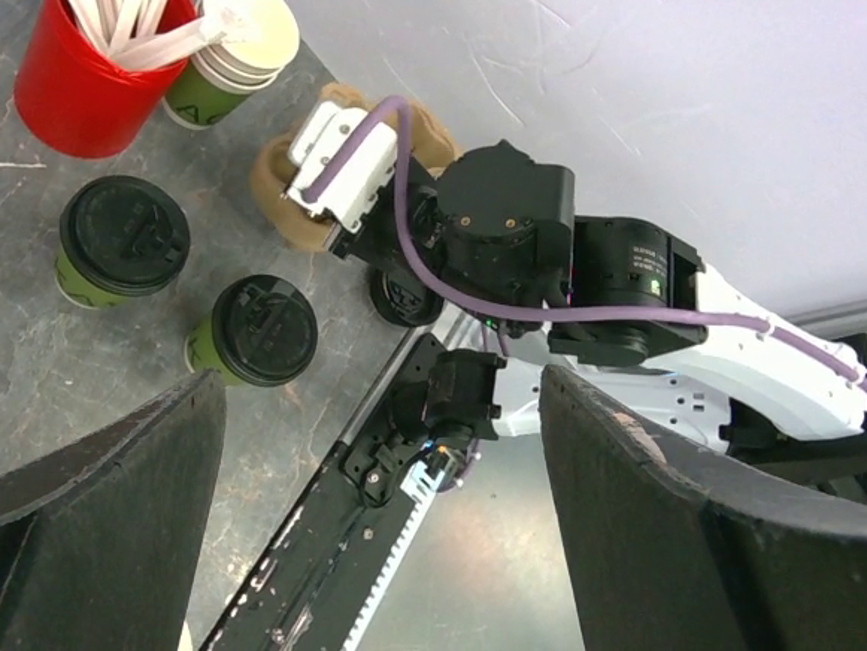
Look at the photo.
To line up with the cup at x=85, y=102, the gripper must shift left.
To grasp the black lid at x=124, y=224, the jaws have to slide left.
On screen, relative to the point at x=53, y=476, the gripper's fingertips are higher.
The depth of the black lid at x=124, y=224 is 0.46 meters.
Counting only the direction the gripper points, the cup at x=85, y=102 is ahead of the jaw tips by 0.35 meters.
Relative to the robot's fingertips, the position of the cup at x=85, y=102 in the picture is higher.
